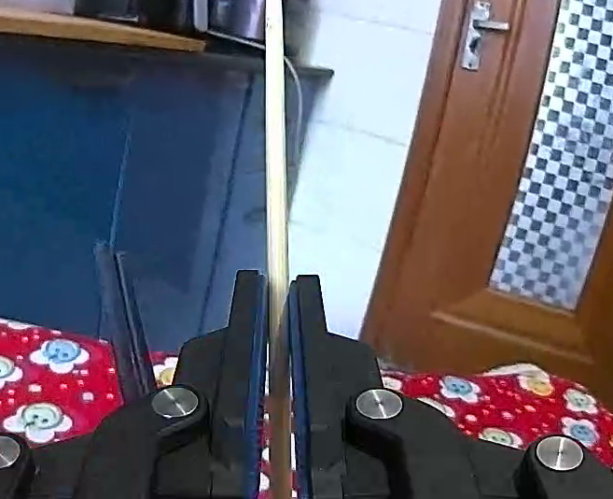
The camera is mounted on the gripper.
Depth estimate for the point at <6, 380>, please. In meters, please.
=> Depth: 0.34 m.
Depth estimate for the point at <183, 134>, please. In meters, please.
=> Depth: 1.01 m.
Depth estimate for the point at <468, 111>, please. In meters, please.
=> Depth: 1.41 m.
Depth estimate for the point at <249, 33>, please. In meters, please.
=> Depth: 1.30 m.
Depth estimate for the point at <438, 286>, please. In meters, please.
=> Depth: 1.55 m.
Depth estimate for the point at <98, 56>, please. In meters, please.
=> Depth: 0.73 m.
